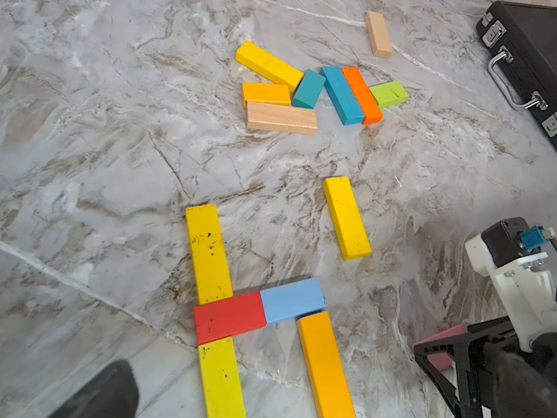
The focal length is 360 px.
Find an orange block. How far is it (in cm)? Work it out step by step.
Location: (372, 113)
Opposite edges: (352, 67), (374, 123)
Apparent size = √((374 − 352)² + (123 − 67)²) = 60 px
Physical size ≈ 9.1 cm
Distance from the camera = focal length × physical size / apparent size = 360 × 9.1 / 60 = 54.6 cm
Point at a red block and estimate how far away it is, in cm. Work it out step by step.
Location: (225, 318)
Opposite edges: (195, 326), (263, 308)
Apparent size = √((263 − 195)² + (326 − 308)²) = 70 px
Physical size ≈ 6.0 cm
Distance from the camera = focal length × physical size / apparent size = 360 × 6.0 / 70 = 30.9 cm
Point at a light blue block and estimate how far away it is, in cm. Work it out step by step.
Location: (293, 300)
Opposite edges: (263, 307), (322, 293)
Apparent size = √((322 − 263)² + (307 − 293)²) = 61 px
Physical size ≈ 5.8 cm
Distance from the camera = focal length × physical size / apparent size = 360 × 5.8 / 61 = 34.2 cm
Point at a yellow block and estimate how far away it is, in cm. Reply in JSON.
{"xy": [337, 415], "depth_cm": 30.9}
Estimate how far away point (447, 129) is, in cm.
55.6
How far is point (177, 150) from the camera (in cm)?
40.0
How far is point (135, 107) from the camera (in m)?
0.410
